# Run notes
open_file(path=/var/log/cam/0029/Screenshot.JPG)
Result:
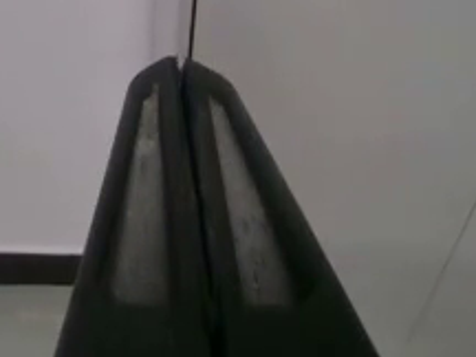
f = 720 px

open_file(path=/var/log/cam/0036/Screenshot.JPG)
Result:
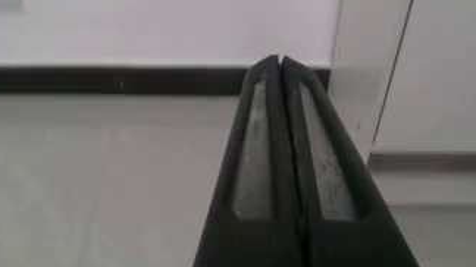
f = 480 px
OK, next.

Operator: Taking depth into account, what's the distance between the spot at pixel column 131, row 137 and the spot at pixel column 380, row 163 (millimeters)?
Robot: 386 millimetres
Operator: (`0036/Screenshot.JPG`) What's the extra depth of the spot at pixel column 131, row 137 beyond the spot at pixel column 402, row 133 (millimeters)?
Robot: 195 millimetres
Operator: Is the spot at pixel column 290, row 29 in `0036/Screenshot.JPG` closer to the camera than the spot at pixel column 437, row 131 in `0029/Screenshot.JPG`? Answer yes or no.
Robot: no
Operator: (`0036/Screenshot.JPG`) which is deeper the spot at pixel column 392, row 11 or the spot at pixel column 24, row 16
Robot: the spot at pixel column 24, row 16
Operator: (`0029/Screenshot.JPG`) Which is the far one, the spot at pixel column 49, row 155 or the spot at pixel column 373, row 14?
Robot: the spot at pixel column 49, row 155
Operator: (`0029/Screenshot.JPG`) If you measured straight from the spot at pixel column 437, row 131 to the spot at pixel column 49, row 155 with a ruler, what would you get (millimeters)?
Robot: 465 millimetres
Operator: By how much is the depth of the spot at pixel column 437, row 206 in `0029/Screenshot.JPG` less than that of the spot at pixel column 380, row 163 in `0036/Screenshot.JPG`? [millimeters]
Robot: 127 millimetres
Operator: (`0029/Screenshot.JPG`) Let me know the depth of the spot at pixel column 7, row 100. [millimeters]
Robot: 744 millimetres
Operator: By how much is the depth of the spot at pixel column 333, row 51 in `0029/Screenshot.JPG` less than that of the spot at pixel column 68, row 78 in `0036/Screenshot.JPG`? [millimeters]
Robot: 342 millimetres
